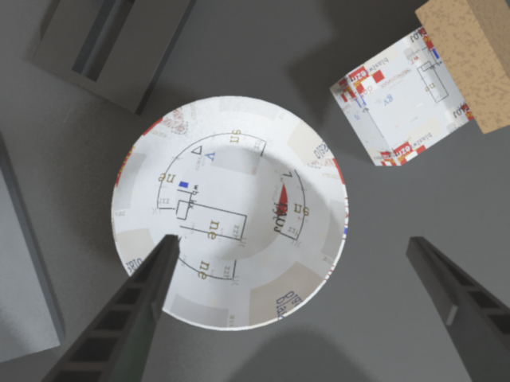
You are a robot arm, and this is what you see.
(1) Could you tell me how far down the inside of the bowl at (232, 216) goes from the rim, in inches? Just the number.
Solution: 2.1
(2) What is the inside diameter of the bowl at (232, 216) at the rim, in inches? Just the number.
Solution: 4.8
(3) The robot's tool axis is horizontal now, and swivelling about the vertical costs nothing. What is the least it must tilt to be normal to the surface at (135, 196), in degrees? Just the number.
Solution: 20
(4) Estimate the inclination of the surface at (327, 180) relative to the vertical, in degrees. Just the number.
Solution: 18
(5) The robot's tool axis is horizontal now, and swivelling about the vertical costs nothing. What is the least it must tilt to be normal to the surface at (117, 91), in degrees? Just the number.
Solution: 90
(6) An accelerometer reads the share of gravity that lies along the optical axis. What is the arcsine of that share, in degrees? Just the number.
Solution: 84
